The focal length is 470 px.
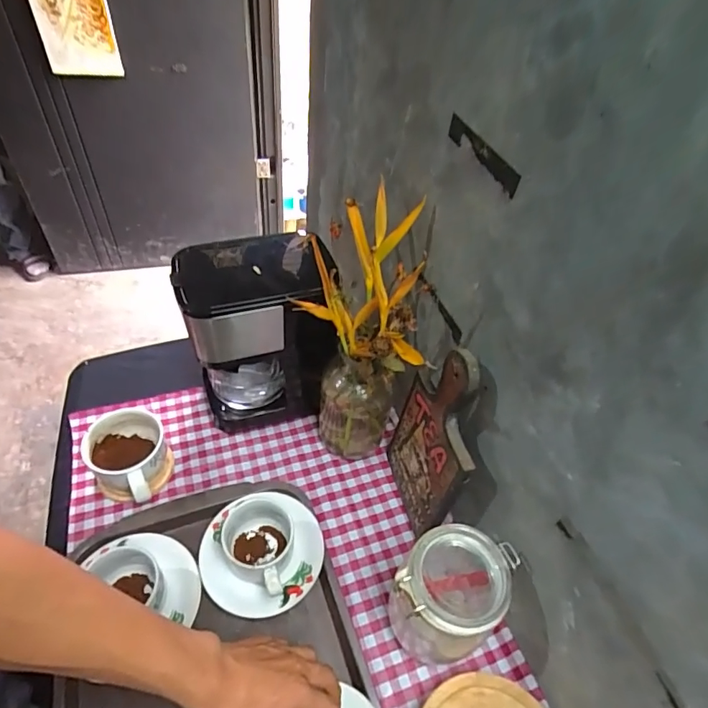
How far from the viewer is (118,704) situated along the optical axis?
0.472 m

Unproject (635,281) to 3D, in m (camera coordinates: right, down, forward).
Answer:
(0.186, -0.048, 0.307)

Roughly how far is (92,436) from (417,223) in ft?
1.617

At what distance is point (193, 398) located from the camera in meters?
0.727

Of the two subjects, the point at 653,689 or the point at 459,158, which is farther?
the point at 459,158

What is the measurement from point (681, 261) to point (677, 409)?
0.092 meters

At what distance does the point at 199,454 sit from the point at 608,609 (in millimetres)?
521

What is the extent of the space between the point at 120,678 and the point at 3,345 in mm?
1552

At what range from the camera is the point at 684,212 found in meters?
0.267

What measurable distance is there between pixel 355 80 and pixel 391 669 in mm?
766

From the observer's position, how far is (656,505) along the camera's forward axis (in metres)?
0.319

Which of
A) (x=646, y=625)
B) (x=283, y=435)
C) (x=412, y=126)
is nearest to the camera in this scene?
(x=646, y=625)

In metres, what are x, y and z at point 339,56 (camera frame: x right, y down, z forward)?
(-0.023, -0.457, 0.715)

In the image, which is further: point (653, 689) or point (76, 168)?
point (76, 168)

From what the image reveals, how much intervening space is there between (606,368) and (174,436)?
573mm

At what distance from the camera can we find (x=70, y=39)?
115.5cm

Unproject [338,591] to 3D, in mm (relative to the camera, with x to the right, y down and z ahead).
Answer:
(-19, 286, 563)

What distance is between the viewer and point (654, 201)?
0.934 ft

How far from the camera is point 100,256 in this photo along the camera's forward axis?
1.720 metres

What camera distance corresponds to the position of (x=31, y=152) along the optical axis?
1.338 metres

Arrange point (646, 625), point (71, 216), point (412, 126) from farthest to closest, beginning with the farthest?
1. point (71, 216)
2. point (412, 126)
3. point (646, 625)

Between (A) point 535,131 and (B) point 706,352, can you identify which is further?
(A) point 535,131

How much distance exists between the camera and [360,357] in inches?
21.97
